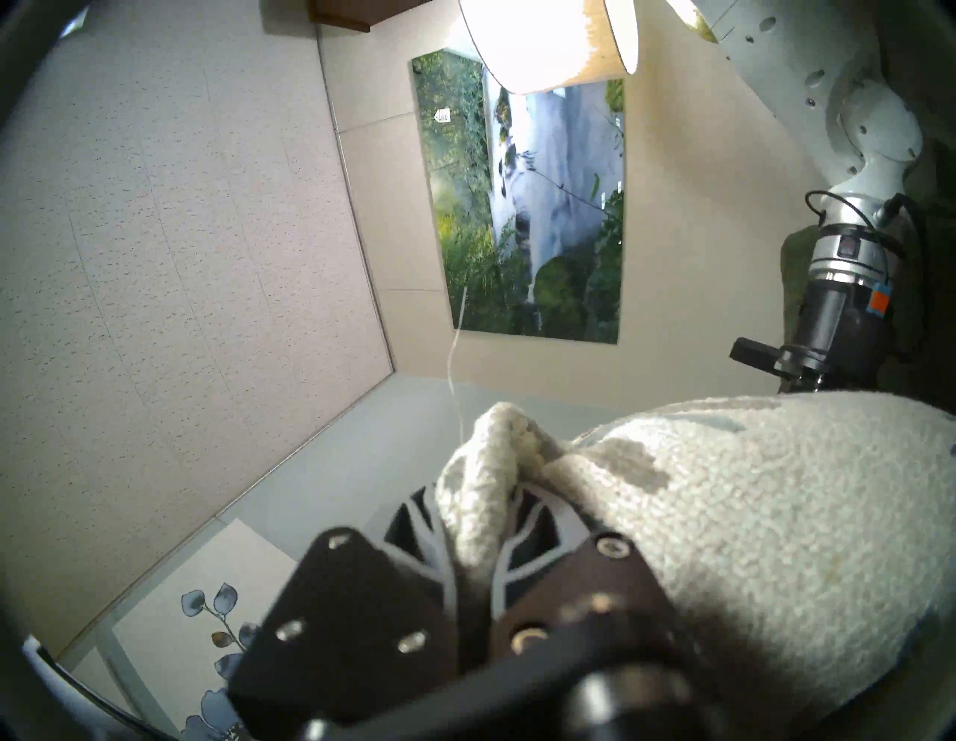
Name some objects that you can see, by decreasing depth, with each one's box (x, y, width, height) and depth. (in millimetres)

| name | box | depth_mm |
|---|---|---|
| waterfall picture | [411, 50, 214, 294] | 1364 |
| white lampshade | [459, 0, 179, 94] | 632 |

